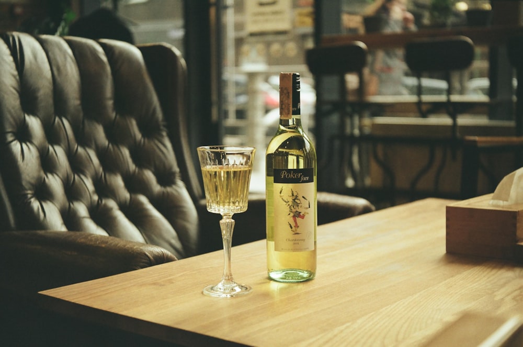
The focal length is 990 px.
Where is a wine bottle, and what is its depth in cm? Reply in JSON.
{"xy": [290, 193], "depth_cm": 148.7}
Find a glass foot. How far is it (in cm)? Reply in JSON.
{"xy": [227, 290], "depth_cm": 144.7}
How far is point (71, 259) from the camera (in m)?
1.712
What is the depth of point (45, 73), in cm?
224.9
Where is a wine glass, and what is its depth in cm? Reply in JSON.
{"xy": [226, 201], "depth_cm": 144.4}
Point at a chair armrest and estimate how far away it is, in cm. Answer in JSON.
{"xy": [257, 218], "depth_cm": 229.1}
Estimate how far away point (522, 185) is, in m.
1.728
